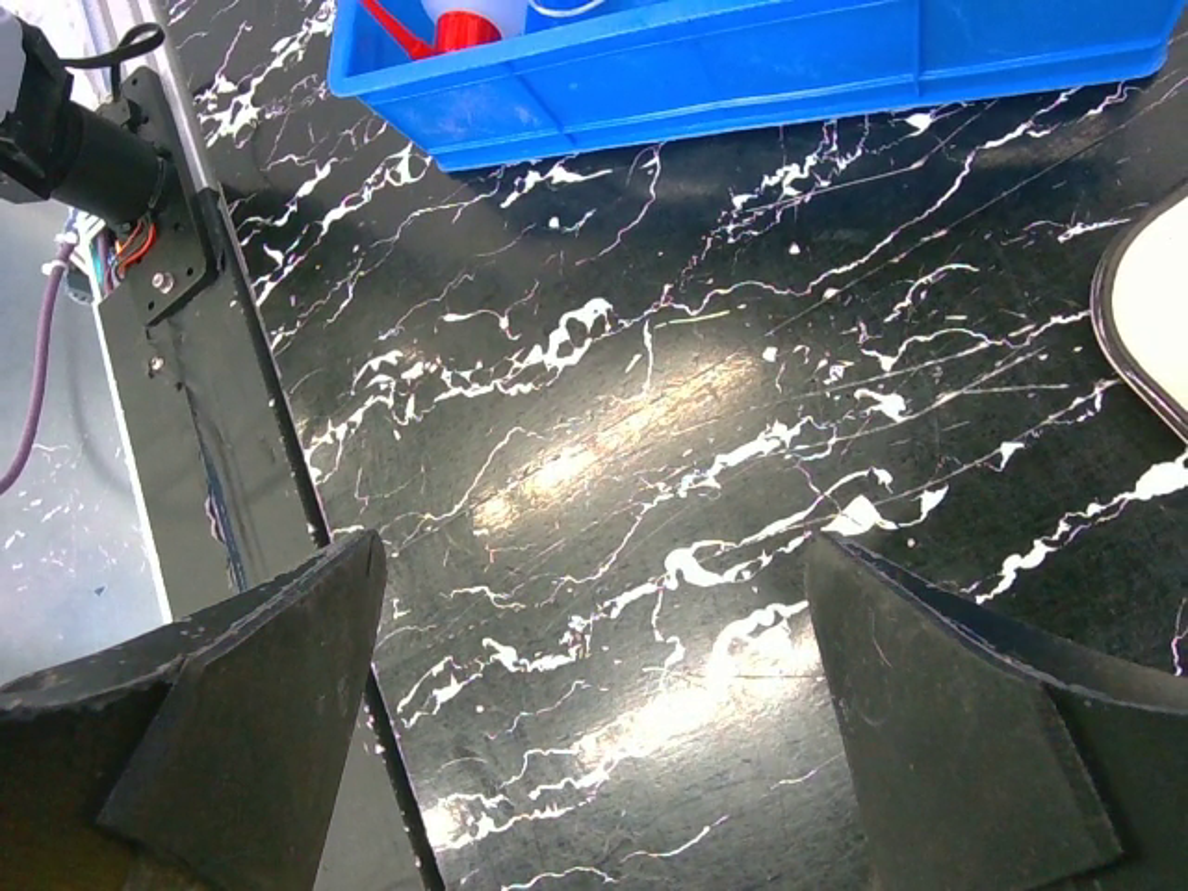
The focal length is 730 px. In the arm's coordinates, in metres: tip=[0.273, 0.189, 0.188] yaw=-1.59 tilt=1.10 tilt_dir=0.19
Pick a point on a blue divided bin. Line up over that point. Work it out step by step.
Blue divided bin: at (645, 69)
Where the gripper would land: (755, 570)
Error right in the image: about -0.026 m
Error up in the image: about 0.207 m
Image right, in the arm's axes = (cos(yaw), sin(yaw)) = (cos(-1.59), sin(-1.59)) = (-0.019, -1.000)
Image up, in the arm's axes = (-sin(yaw), cos(yaw)) = (1.000, -0.019)
Move = error right * image right + error up * image up = -0.026 * (-0.019, -1.000) + 0.207 * (1.000, -0.019) = (0.207, 0.022) m
New position = tip + move = (0.273, 0.189) + (0.207, 0.022) = (0.480, 0.211) m
Length of the move = sqrt(0.207^2 + 0.022^2) = 0.208 m
Already lined up (within 0.02 m)? 0.208 >= 0.02, so no
